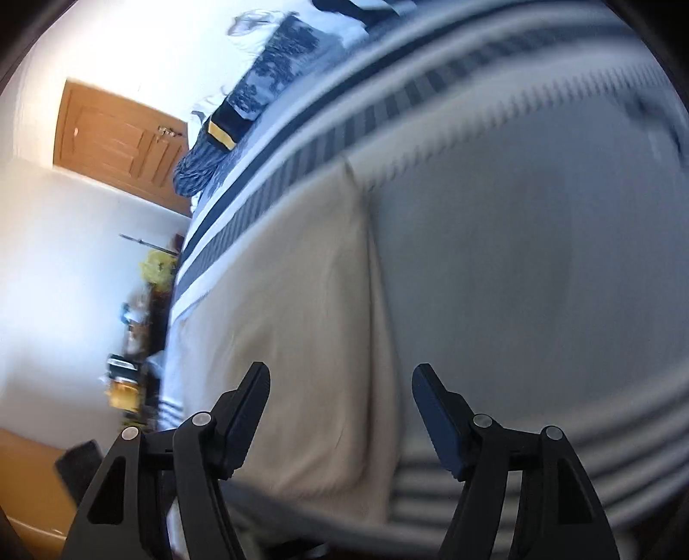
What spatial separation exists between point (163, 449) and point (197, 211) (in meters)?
1.09

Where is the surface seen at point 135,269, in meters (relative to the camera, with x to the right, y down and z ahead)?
(-1.730, -0.222, 1.736)

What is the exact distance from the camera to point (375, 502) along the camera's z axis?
150 millimetres

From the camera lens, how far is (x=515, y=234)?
0.468 ft

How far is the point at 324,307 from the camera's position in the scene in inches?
8.59

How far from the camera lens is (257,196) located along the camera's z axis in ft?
1.47

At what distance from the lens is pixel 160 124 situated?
4.537ft

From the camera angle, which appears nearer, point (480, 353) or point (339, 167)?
point (480, 353)

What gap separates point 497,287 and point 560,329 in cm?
5.1

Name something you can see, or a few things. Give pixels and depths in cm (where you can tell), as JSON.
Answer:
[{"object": "bedspread", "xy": [538, 259], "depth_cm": 12.9}, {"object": "wooden door", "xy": [121, 142]}, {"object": "yellow band", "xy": [221, 135]}, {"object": "cluttered shelf", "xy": [134, 345], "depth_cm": 123.5}]

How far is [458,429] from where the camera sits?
6.8 centimetres

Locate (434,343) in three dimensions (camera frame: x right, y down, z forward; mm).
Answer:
(63, 32, 167)

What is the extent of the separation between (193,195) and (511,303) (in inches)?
49.31

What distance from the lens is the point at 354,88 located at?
0.34 m

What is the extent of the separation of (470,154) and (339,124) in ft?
0.75

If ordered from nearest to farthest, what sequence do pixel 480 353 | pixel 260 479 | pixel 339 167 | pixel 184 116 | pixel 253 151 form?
1. pixel 480 353
2. pixel 260 479
3. pixel 339 167
4. pixel 253 151
5. pixel 184 116

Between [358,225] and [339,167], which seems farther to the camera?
[339,167]

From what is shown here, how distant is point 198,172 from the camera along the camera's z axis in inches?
35.70
